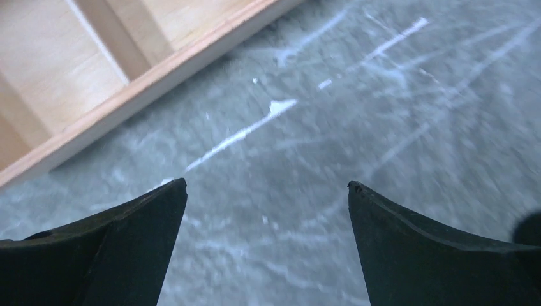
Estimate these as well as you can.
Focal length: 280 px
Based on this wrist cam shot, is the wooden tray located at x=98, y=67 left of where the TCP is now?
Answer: yes
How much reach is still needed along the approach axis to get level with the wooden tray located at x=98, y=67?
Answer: approx. 0.087 m
